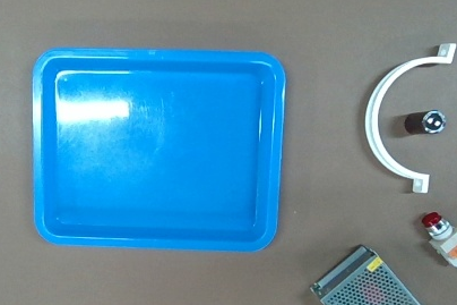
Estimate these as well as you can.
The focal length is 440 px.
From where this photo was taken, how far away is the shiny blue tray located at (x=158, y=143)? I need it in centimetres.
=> 61.6 centimetres
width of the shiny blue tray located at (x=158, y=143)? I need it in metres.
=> 0.336 metres
